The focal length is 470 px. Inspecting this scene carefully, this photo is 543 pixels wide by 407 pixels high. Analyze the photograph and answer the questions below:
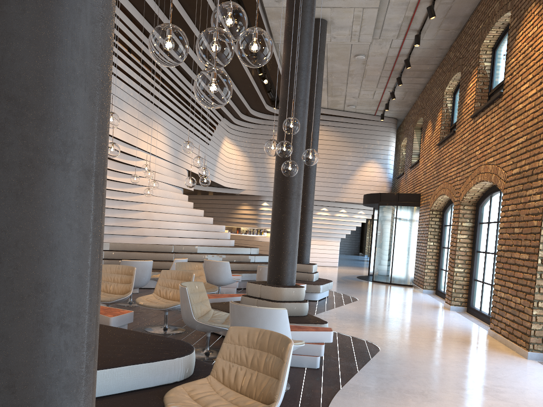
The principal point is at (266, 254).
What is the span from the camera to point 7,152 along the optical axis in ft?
2.08

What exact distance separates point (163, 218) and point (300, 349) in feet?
21.6

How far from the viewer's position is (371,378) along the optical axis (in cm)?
466

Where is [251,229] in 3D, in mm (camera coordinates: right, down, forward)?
(-606, -1042, 19588)

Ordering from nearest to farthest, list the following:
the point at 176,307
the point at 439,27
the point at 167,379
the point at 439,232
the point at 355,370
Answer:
the point at 167,379
the point at 355,370
the point at 176,307
the point at 439,27
the point at 439,232

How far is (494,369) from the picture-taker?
17.4 feet

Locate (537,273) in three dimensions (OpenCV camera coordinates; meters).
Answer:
(3.40, 0.24, 5.85)

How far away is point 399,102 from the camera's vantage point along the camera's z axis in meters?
16.2

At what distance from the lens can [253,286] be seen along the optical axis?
5967 millimetres

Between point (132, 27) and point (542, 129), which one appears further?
point (132, 27)

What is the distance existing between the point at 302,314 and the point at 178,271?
6.05ft

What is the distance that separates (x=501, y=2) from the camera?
791 cm

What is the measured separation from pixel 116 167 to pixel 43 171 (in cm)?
893

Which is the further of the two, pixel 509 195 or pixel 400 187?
pixel 400 187

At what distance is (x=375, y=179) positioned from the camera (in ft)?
60.6

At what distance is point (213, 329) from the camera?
4.85 metres

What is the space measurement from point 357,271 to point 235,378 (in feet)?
52.3

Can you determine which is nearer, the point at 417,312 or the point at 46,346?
the point at 46,346

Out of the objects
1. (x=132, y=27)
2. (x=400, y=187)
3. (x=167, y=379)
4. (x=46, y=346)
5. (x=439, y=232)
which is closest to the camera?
(x=46, y=346)

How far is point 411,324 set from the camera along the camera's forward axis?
7792 mm

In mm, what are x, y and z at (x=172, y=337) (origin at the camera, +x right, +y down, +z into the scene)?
(-1157, 1031, 5788)

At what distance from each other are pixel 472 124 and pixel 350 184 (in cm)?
927

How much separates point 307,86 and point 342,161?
12.8 meters
